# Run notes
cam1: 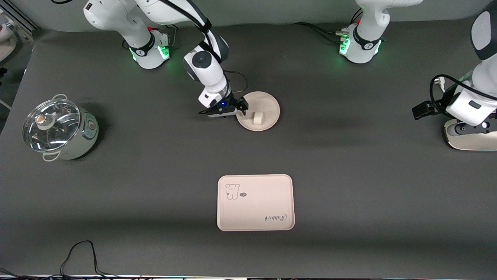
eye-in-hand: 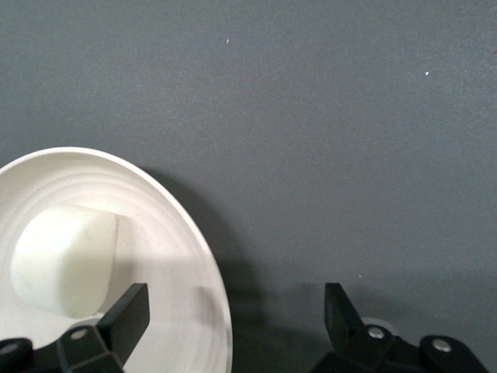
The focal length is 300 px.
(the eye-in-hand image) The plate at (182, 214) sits 15.3 centimetres from the camera.
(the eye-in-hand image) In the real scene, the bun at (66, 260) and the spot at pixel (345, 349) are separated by 13.3 centimetres, point to point.
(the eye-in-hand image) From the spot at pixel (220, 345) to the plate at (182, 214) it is 7.1 centimetres.
